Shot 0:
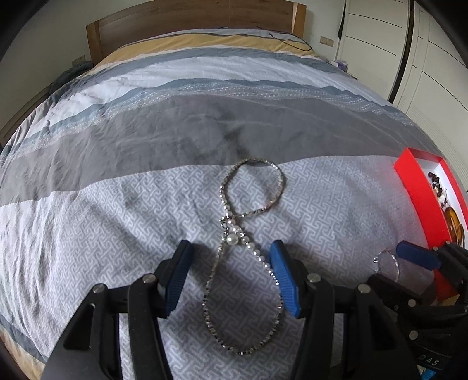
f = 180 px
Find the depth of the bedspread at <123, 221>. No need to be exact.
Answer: 0.12 m.
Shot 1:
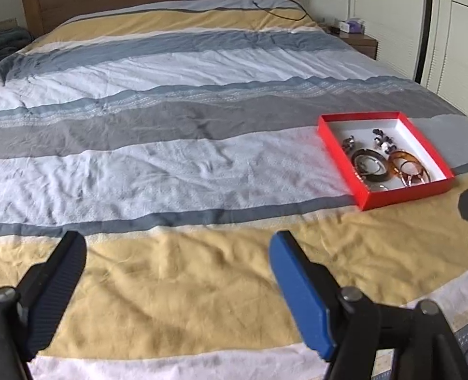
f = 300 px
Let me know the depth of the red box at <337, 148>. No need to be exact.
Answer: 0.47 m.
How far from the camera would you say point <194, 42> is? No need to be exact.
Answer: 1.08 m.
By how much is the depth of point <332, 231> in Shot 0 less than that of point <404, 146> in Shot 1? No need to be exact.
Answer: 0.41 m.
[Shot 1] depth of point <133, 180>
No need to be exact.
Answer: 0.44 m.
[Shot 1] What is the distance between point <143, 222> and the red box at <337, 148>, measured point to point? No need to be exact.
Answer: 0.33 m.
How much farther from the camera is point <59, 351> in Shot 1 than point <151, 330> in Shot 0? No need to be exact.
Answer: 0.19 m.
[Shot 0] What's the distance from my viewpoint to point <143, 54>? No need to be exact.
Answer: 0.68 m.
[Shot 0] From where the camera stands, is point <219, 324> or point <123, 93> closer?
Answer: Point <219, 324>.
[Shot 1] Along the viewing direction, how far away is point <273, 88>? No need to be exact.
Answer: 0.72 m.
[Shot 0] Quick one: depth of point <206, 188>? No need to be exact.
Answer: 0.14 m.
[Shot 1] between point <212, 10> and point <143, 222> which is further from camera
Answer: Point <212, 10>.
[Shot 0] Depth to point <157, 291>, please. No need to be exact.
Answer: 0.07 m.
